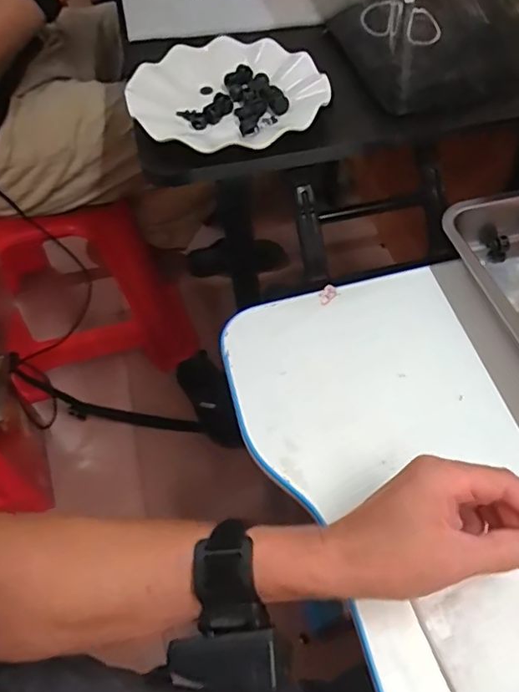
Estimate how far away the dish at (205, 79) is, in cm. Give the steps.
Edge pixels: (126, 103), (331, 87)
Actual span ~ 19.8 cm
Apparent span = sqrt((331 - 126)**2 + (103 - 87)**2) = 206 px
Focal length ~ 560 px
Depth = focal length * actual span / apparent span = 560 * 19.8 / 206 = 53.8 cm
